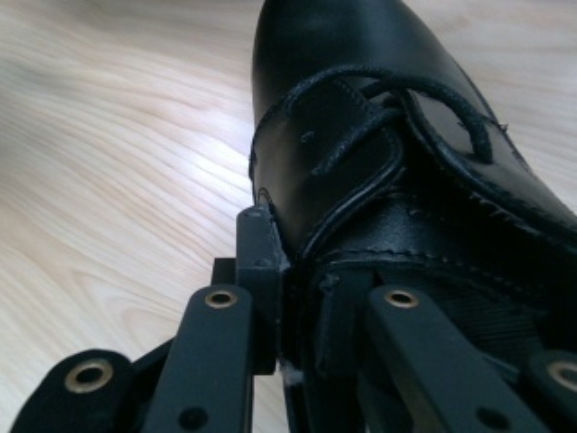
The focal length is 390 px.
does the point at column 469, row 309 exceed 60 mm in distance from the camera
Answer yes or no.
Yes
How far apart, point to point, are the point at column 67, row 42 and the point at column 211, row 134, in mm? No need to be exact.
My estimate is 181 mm.
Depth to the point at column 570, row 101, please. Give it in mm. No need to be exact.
The depth is 188 mm.
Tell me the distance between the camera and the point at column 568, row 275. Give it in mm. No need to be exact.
81 mm, roughly.
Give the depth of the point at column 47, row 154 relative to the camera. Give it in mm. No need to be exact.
Roughly 272 mm from the viewpoint.
